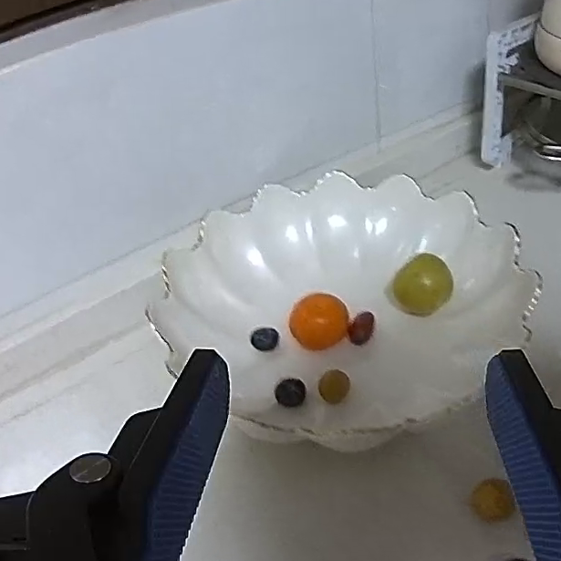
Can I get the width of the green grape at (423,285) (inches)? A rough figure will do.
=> 2
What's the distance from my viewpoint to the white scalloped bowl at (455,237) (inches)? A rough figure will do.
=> 19
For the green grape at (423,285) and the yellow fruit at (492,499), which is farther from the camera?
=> green grape
